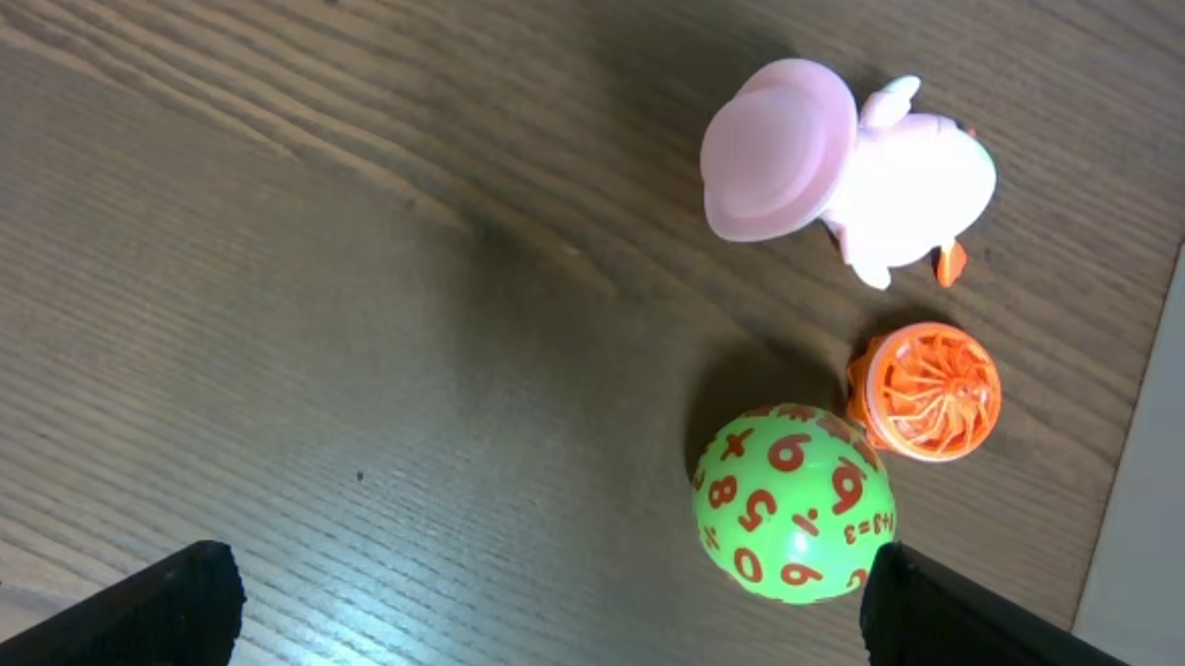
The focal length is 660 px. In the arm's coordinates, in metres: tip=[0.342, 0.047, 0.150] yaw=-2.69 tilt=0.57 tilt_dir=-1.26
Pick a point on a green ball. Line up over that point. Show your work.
Green ball: at (794, 506)
Where the gripper would land: (498, 478)
Error right in the picture ~ 0.088 m
Error up in the picture ~ -0.003 m
Picture right, in the arm's axes = (cos(yaw), sin(yaw)) = (cos(-2.69), sin(-2.69)) = (-0.900, -0.436)
Picture up, in the arm's axes = (-sin(yaw), cos(yaw)) = (0.436, -0.900)
Move = error right * picture right + error up * picture up = 0.088 * (-0.900, -0.436) + (-0.003) * (0.436, -0.900) = (-0.081, -0.036) m
Goal = tip + move = (0.342, 0.047) + (-0.081, -0.036) = (0.261, 0.011) m
Distance to move = sqrt((-0.081)**2 + (-0.036)**2) = 0.089 m
Lined up before the move (within 0.02 m)? 0.089 >= 0.02, so no
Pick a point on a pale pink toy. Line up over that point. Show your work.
Pale pink toy: at (885, 173)
Where the gripper would land: (498, 478)
Error right in the picture ~ 0.136 m
Error up in the picture ~ 0.112 m
Picture right, in the arm's axes = (cos(yaw), sin(yaw)) = (cos(-2.69), sin(-2.69)) = (-0.900, -0.436)
Picture up, in the arm's axes = (-sin(yaw), cos(yaw)) = (0.436, -0.900)
Move = error right * picture right + error up * picture up = 0.136 * (-0.900, -0.436) + 0.112 * (0.436, -0.900) = (-0.074, -0.160) m
Goal = tip + move = (0.342, 0.047) + (-0.074, -0.160) = (0.268, -0.113) m
Distance to move = sqrt((-0.074)**2 + (-0.160)**2) = 0.176 m
Lined up before the move (within 0.02 m)? 0.176 >= 0.02, so no
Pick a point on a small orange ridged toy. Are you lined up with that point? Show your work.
Small orange ridged toy: at (926, 376)
Where the gripper would land: (498, 478)
Error right in the picture ~ 0.157 m
Error up in the picture ~ 0.040 m
Picture right, in the arm's axes = (cos(yaw), sin(yaw)) = (cos(-2.69), sin(-2.69)) = (-0.900, -0.436)
Picture up, in the arm's axes = (-sin(yaw), cos(yaw)) = (0.436, -0.900)
Move = error right * picture right + error up * picture up = 0.157 * (-0.900, -0.436) + 0.040 * (0.436, -0.900) = (-0.124, -0.104) m
Goal = tip + move = (0.342, 0.047) + (-0.124, -0.104) = (0.218, -0.057) m
Distance to move = sqrt((-0.124)**2 + (-0.104)**2) = 0.162 m
Lined up (within 0.02 m)? 0.162 >= 0.02, so no
